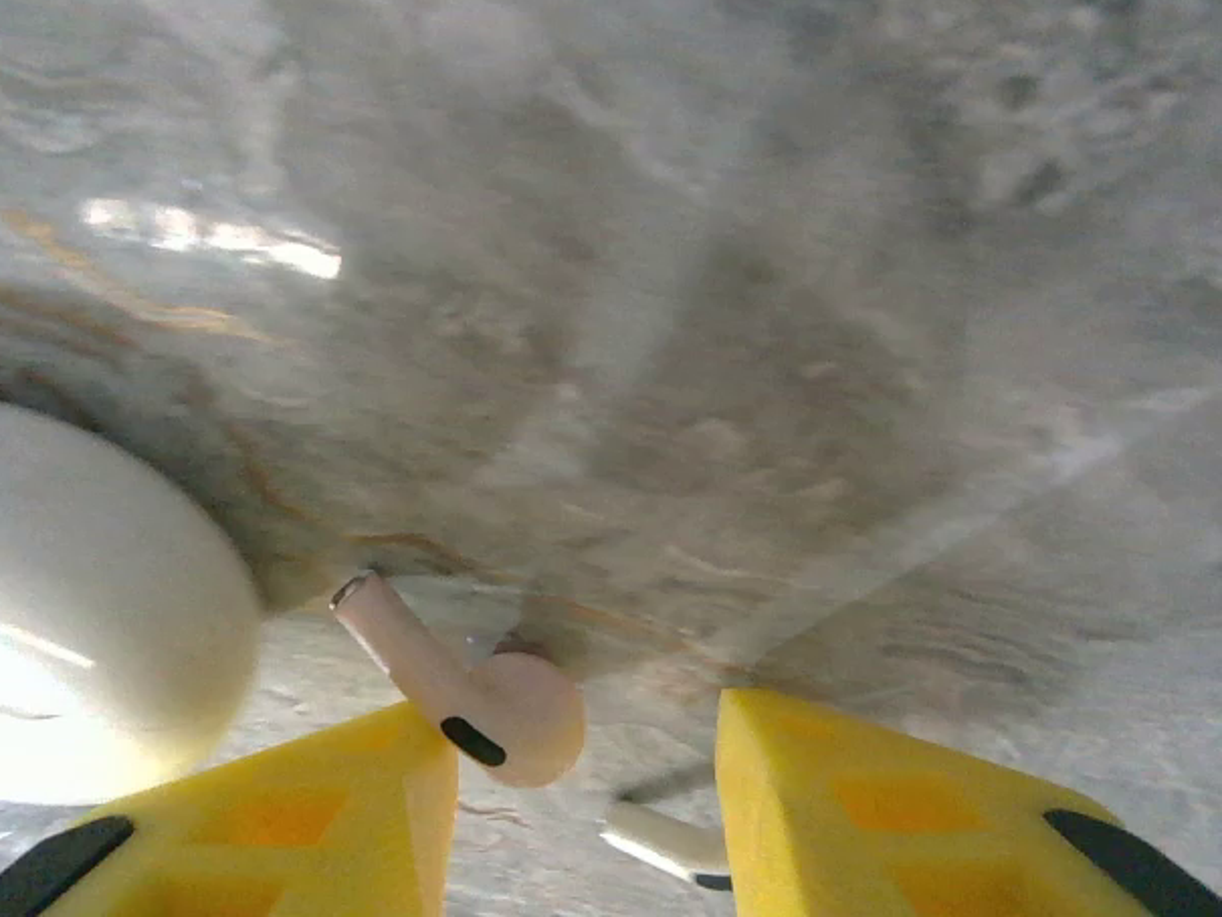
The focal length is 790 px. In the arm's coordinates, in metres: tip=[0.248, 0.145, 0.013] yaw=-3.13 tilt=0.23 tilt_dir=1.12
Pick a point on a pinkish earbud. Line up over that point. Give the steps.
Pinkish earbud: pixel (505, 711)
Where the gripper would land: (587, 731)
Offset right in the picture ≈ -0.008 m
Offset up in the picture ≈ 0.010 m
Picture right, in the arm's axes = (cos(yaw), sin(yaw)) = (cos(-3.13), sin(-3.13)) = (-1.000, -0.012)
Picture up, in the arm's axes = (-sin(yaw), cos(yaw)) = (0.012, -1.000)
Move = offset right × picture right + offset up × picture up = -0.008 × (-1.000, -0.012) + 0.010 × (0.012, -1.000) = (0.008, -0.010) m
New position = tip + move = (0.248, 0.145) + (0.008, -0.010) = (0.256, 0.135) m
Length of the move = √(0.008² + (-0.010)²) = 0.013 m
Lined up before the move (within 0.02 m)? 0.013 < 0.02, so yes
